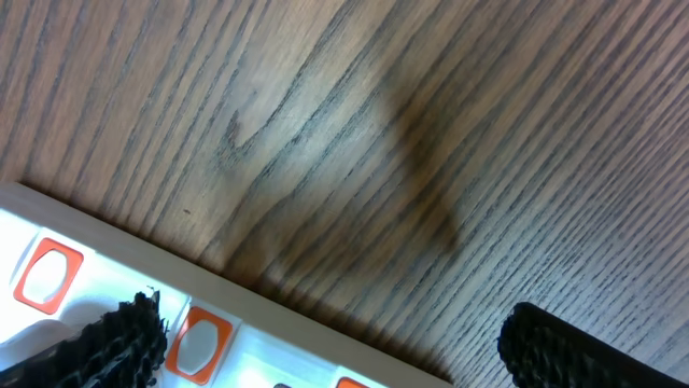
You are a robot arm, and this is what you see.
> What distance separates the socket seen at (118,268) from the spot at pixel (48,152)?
2.2 in
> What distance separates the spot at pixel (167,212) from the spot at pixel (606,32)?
6.2 in
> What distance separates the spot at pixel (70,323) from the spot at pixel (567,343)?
5.5 in
